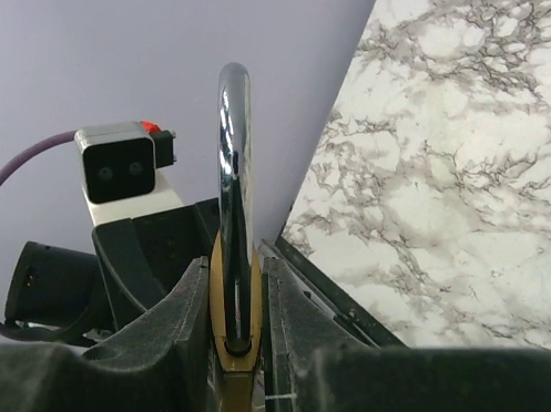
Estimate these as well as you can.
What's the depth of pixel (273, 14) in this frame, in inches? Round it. I'd say 28 inches.
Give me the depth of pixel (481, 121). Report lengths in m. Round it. I'd estimate 0.47 meters.
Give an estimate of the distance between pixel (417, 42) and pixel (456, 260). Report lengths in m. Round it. Somewhere around 0.32 meters.
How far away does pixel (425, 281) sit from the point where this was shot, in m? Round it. That's 0.48 meters.
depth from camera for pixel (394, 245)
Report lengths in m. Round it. 0.53 meters.
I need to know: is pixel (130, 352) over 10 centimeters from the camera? No
